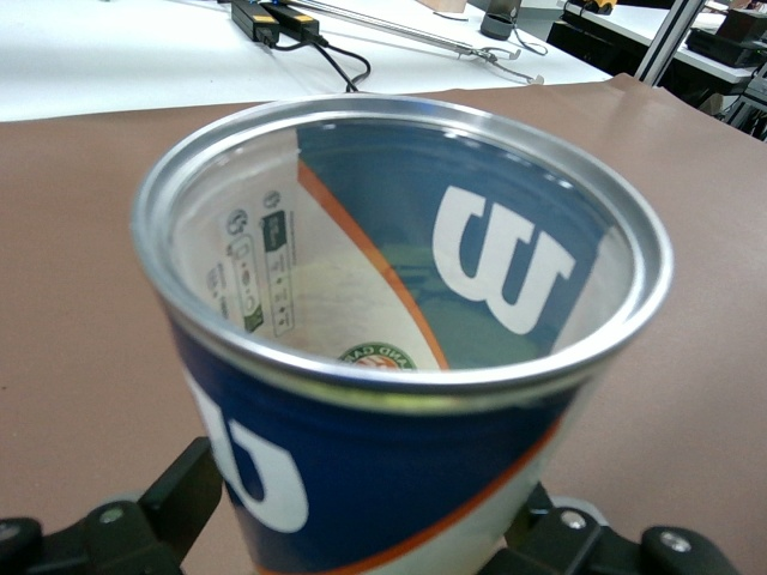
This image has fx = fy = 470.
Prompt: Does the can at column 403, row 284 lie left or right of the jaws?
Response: Right.

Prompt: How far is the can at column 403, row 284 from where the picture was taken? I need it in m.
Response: Around 0.158 metres.

